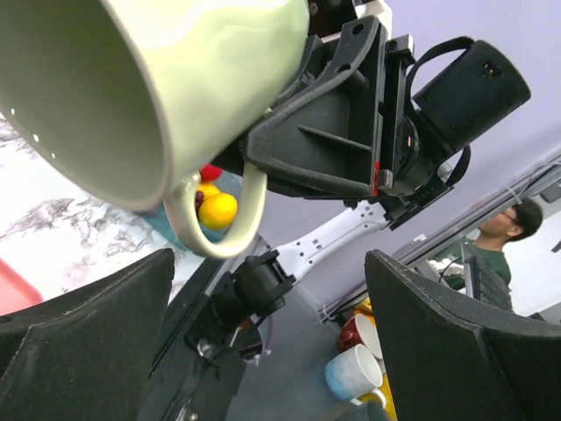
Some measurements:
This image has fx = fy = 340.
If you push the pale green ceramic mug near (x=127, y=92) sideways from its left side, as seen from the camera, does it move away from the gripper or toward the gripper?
toward the gripper
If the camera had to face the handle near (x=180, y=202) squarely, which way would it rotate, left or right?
left
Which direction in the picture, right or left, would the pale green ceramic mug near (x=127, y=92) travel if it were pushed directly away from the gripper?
left
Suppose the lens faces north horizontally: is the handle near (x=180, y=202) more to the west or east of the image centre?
west
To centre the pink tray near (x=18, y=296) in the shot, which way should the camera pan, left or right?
left
